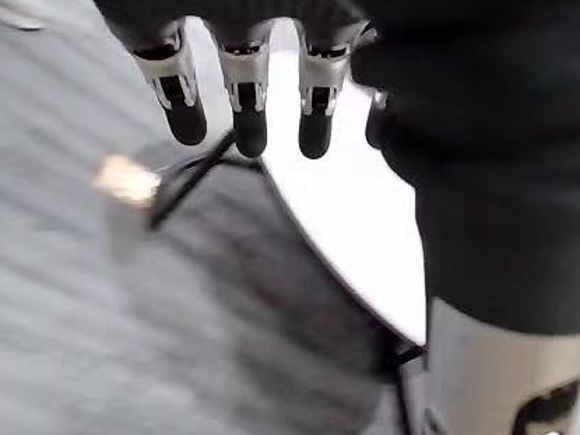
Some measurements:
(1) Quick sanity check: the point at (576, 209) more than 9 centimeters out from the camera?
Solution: No
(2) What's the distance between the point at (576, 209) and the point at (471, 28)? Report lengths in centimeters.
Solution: 3 centimeters
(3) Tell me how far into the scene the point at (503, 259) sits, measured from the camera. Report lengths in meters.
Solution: 0.06 meters
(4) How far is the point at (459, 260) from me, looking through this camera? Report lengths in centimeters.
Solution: 7 centimeters
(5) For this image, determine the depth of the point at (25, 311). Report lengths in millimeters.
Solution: 640 millimeters
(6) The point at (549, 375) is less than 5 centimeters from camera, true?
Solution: No
